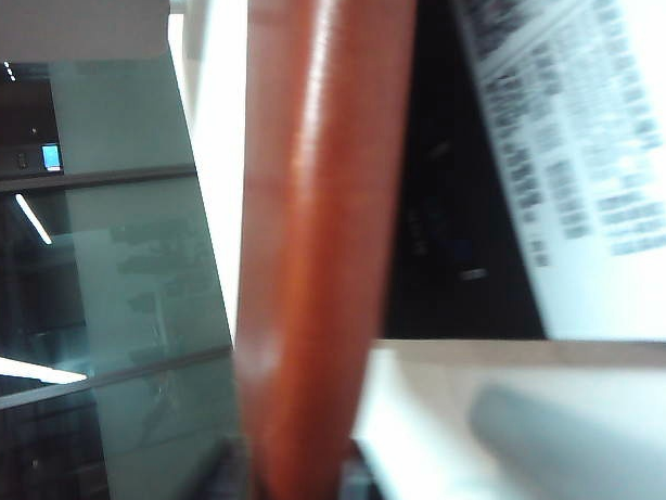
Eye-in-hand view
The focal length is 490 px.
### What is the depth value of the blurred red cover seen at (321,238)?
[A] 0.10 meters
[B] 0.05 meters
[A] 0.10 meters

### Is the camera more than 0.2 meters away from the point at (440,204)?
[A] Yes
[B] No
[B] No

### Give me the depth of the point at (116,409).
[A] 2.64 meters
[B] 4.48 meters
[A] 2.64 meters

### How do the point at (343,423) and the point at (8,196) compare, which is closer to the camera?
[A] the point at (343,423)
[B] the point at (8,196)
[A] the point at (343,423)

### What's the distance between the blurred red cover seen at (321,238) and the point at (440,204)?
[A] 0.04 meters
[B] 0.06 meters
[B] 0.06 meters

